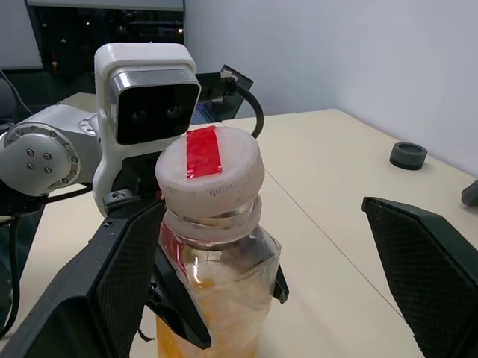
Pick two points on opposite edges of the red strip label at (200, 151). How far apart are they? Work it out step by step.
True span ≈ 1.3 cm
Opposite edges: (187, 154), (218, 149)
Span in pixels = √((218 − 187)² + (154 − 149)²) = 31 px
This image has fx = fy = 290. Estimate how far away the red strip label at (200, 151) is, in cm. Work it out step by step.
Distance from the camera = focal length × true span / span in pixels = 290 × 1.3 / 31 = 12.2 cm
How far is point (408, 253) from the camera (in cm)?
7.7
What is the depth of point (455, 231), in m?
0.07
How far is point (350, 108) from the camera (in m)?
0.81
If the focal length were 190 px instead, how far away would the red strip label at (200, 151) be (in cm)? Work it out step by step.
Distance from the camera = focal length × true span / span in pixels = 190 × 1.3 / 31 = 8.0 cm
